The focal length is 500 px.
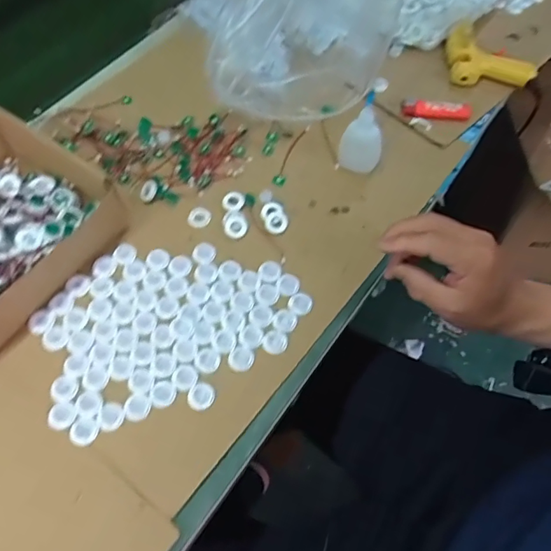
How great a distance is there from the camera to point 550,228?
3.600ft

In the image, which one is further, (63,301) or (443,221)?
(63,301)

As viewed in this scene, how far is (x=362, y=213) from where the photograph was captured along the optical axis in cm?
54.9

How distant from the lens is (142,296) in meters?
0.490

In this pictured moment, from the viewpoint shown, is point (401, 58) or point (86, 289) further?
point (401, 58)

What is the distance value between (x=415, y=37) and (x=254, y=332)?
1.496ft

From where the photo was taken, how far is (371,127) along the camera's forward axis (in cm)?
51.8

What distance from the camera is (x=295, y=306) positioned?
0.485m

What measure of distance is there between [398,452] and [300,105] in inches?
15.93

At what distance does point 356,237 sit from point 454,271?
131 millimetres

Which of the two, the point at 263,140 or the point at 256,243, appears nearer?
the point at 256,243

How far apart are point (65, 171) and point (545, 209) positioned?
0.953 meters

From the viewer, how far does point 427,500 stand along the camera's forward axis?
1.583 ft

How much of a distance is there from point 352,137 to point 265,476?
29.34 inches

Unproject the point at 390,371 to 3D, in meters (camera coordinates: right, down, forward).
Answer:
(0.146, 0.121, 0.625)

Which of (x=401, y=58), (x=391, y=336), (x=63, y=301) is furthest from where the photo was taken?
(x=391, y=336)

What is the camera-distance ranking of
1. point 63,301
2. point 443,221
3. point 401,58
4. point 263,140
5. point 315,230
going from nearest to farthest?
point 443,221
point 63,301
point 315,230
point 263,140
point 401,58

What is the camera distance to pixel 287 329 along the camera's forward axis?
18.70 inches

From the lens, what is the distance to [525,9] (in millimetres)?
720

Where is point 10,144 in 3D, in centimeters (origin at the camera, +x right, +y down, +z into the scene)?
(-28.4, -14.0, 54.9)

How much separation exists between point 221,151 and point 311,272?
18.2 cm

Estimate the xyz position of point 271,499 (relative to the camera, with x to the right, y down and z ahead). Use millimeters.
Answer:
(-8, 447, 993)

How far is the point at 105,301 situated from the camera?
49.0 cm
